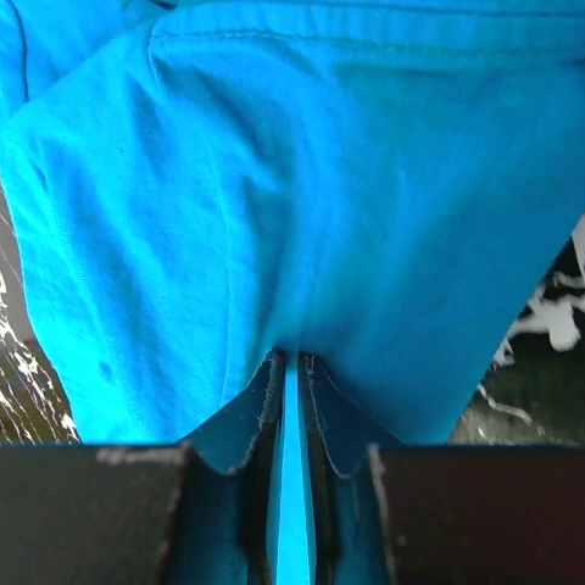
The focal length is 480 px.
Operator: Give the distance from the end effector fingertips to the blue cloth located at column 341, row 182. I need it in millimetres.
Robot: Around 62 millimetres, I'd say.
